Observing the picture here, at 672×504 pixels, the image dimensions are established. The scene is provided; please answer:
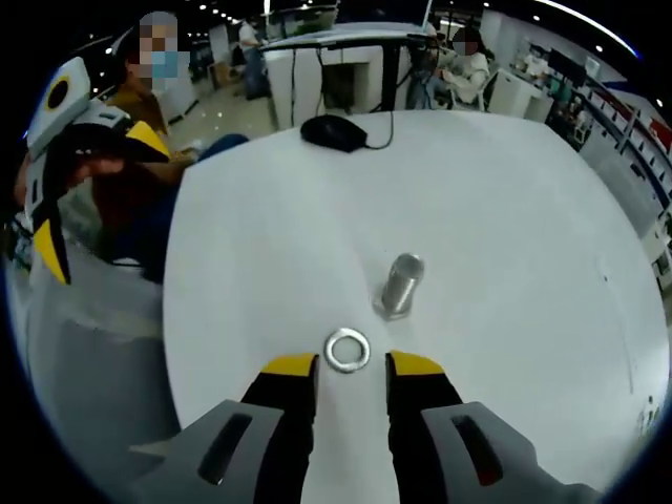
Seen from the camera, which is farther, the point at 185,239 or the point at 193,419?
the point at 185,239

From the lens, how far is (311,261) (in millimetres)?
204

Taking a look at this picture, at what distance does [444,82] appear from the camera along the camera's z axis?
4.104ft

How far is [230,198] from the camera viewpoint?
25.8 cm

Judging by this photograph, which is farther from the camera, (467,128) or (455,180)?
(467,128)

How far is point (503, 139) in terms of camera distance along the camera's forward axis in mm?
350

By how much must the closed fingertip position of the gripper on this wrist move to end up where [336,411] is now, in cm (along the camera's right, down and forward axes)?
(-1.0, 5.4, 1.1)

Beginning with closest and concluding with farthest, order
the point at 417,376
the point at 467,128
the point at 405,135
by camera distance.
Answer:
the point at 417,376
the point at 405,135
the point at 467,128

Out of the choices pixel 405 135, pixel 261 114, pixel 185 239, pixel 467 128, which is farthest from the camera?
pixel 261 114

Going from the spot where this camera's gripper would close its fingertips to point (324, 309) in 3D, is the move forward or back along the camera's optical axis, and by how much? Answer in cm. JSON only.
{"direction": "forward", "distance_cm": 5.5}

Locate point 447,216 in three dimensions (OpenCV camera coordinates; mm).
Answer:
(116, -44, 229)

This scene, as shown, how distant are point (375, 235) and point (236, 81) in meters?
4.844

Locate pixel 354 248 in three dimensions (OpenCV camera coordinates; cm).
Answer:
(0.9, -0.7, 21.1)

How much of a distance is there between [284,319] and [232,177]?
8.95 inches

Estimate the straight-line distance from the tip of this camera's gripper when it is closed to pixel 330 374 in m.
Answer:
0.042

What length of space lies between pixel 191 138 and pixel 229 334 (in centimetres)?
318.5

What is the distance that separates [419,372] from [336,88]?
2.357 meters

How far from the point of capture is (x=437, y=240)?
21.2cm

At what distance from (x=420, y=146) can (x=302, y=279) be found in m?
0.273

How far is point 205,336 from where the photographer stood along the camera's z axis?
0.548 feet

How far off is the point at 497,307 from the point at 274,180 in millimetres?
296

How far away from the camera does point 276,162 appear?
0.962 ft

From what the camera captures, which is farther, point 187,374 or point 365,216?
point 365,216

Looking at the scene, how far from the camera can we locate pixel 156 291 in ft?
0.642

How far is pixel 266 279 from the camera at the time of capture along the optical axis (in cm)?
19.6

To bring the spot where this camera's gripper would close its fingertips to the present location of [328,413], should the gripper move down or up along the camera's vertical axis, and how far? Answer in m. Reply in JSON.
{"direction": "down", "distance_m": 0.055}

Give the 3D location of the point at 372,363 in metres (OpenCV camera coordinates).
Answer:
(0.021, 0.082, 0.156)
